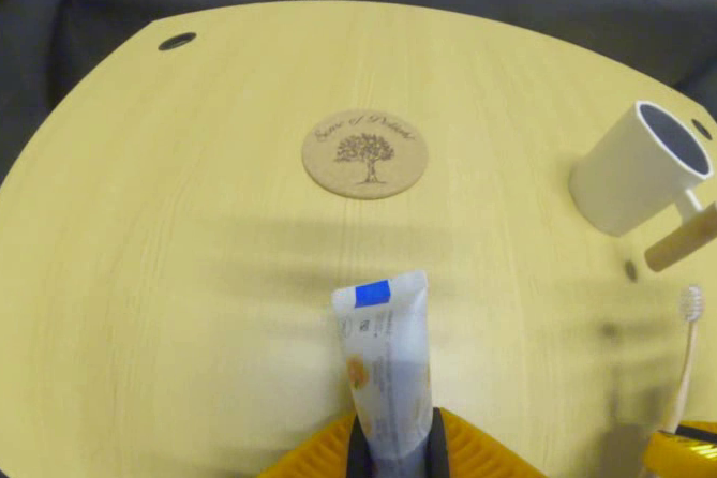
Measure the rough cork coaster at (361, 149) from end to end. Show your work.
True size: about 9.7 cm
Edges: (302, 154), (427, 154)
Size in pixels = 427 - 302 = 125 px
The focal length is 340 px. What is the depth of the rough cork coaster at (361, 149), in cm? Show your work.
Depth = focal length * true size / size in pixels = 340 * 9.7 / 125 = 26.4 cm
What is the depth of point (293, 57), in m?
0.302
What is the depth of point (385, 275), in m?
0.213
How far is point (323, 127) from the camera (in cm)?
25.8
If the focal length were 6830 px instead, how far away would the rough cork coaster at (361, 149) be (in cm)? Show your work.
Depth = focal length * true size / size in pixels = 6830 * 9.7 / 125 = 530.0 cm
